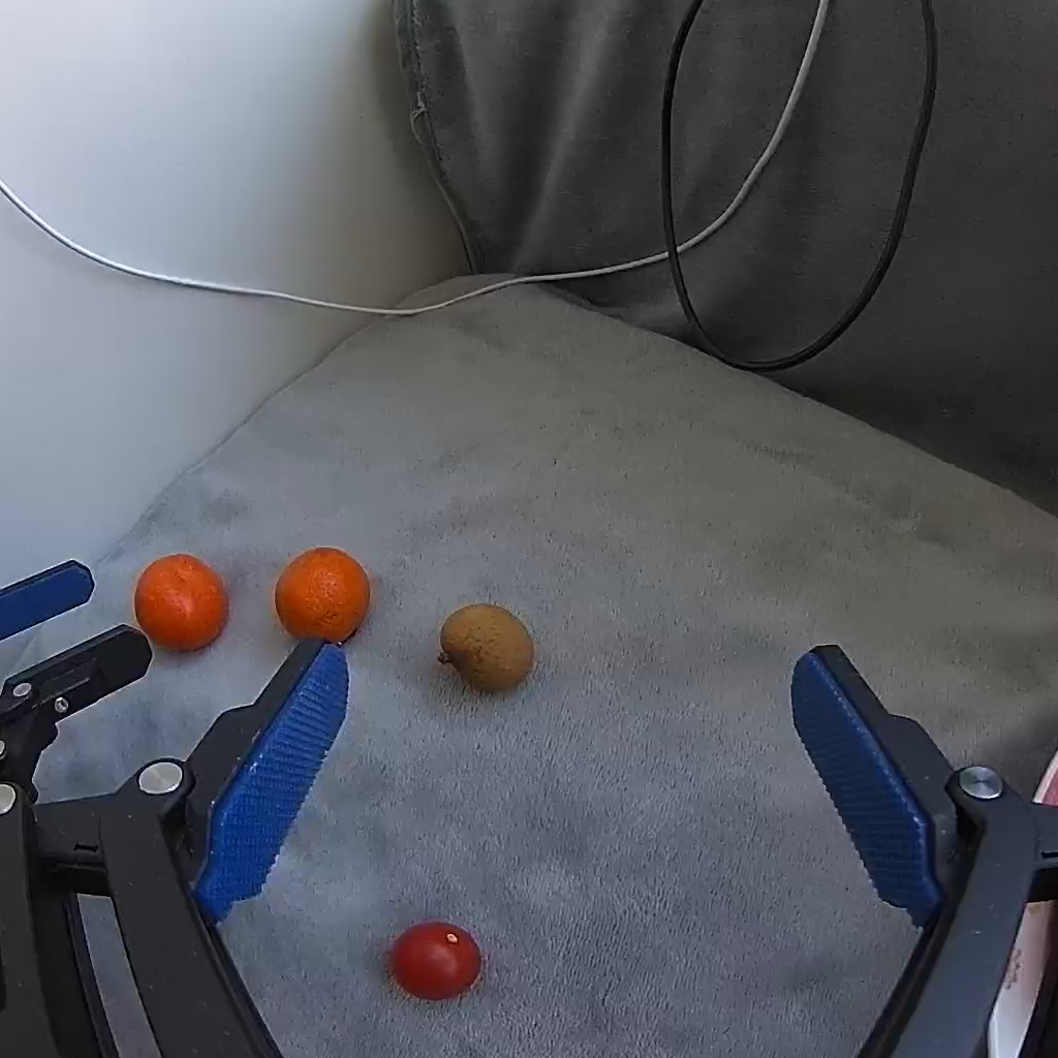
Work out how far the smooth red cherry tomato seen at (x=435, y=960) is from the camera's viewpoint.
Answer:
Its depth is about 5.2 inches.
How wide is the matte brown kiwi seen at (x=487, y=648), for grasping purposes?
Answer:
Just about 1.2 inches.
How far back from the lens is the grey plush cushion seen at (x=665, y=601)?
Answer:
It's about 8.3 inches away.
